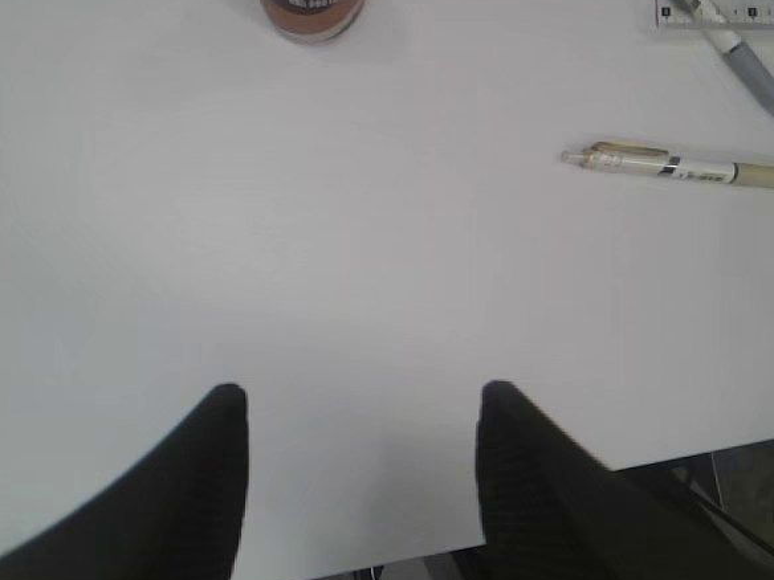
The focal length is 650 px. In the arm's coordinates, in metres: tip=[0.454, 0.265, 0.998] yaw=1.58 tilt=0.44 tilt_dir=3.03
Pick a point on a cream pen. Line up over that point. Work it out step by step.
Cream pen: pixel (668, 167)
Going straight down, the gripper lands at: (331, 347)
Gap right in the picture ≈ 0.184 m
Gap up in the picture ≈ 0.100 m
Picture right, in the arm's axes = (cos(yaw), sin(yaw)) = (cos(1.58), sin(1.58)) = (-0.009, 1.000)
Picture up, in the arm's axes = (-sin(yaw), cos(yaw)) = (-1.000, -0.009)
Move = gap right × picture right + gap up × picture up = 0.184 × (-0.009, 1.000) + 0.100 × (-1.000, -0.009) = (-0.102, 0.183) m
New position = tip + move = (0.454, 0.265) + (-0.102, 0.183) = (0.352, 0.448) m
Length of the move = √((-0.102)² + 0.183²) = 0.210 m
Lined up to begin with (within 0.02 m)? 0.210 ≥ 0.02, so no
